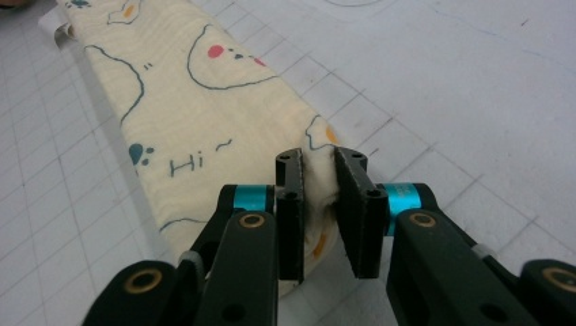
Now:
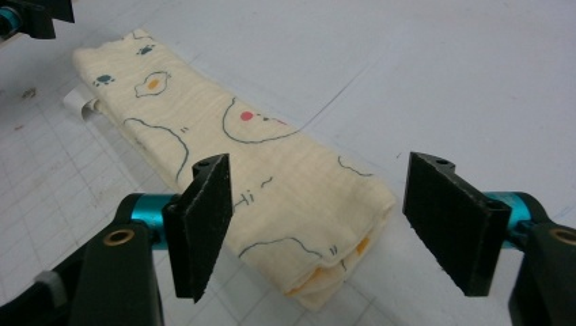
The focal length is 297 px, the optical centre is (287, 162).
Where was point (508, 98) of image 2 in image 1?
out of view
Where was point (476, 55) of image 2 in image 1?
out of view
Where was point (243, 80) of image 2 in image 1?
out of view
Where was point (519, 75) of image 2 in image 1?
out of view
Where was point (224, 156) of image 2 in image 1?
on the gripper
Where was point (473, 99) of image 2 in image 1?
out of view
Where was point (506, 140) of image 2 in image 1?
out of view
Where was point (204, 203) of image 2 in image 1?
on the gripper
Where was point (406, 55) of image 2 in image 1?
out of view
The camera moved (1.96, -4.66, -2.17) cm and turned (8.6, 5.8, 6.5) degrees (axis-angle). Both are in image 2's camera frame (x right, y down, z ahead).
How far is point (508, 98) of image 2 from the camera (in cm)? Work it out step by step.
In image 1: out of view, so can't triangulate
Depth by eye: about 16.8 cm
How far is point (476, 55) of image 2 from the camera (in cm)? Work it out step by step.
In image 1: out of view, so can't triangulate
Depth by eye: about 19.1 cm
